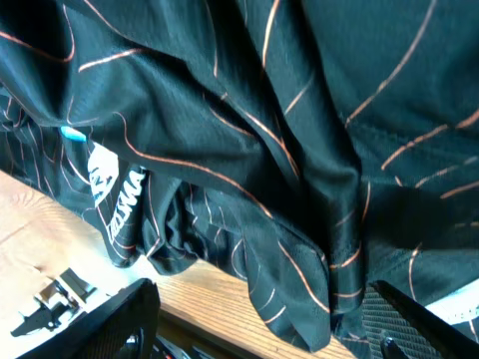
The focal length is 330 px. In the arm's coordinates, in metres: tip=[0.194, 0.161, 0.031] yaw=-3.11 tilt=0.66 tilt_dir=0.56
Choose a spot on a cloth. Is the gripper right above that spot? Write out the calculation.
Cloth: pixel (335, 139)
Going straight down, the gripper lands at: (295, 247)
Error right in the picture ≈ 0.002 m
Error up in the picture ≈ 0.039 m
Picture right, in the arm's axes = (cos(yaw), sin(yaw)) = (cos(-3.11), sin(-3.11)) = (-1.000, -0.032)
Picture up, in the arm's axes = (-sin(yaw), cos(yaw)) = (0.032, -1.000)
Move = error right × picture right + error up × picture up = 0.002 × (-1.000, -0.032) + 0.039 × (0.032, -1.000) = (-0.001, -0.039) m
Target = tip + move = (0.194, 0.161) + (-0.001, -0.039) = (0.193, 0.122) m
Distance to move = √((-0.001)² + (-0.039)²) = 0.039 m
Lined up (within 0.02 m)? 0.039 ≥ 0.02, so no
